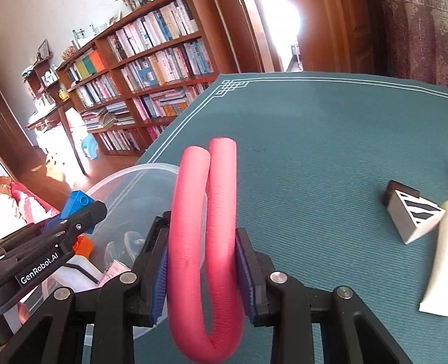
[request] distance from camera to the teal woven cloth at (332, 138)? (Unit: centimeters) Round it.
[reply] 26
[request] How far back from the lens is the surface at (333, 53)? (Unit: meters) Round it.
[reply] 0.51
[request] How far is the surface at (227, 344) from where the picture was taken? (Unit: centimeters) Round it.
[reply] 8
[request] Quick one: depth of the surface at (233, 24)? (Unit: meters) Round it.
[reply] 1.01
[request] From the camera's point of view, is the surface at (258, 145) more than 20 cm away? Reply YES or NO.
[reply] YES
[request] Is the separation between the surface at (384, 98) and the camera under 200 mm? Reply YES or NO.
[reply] NO
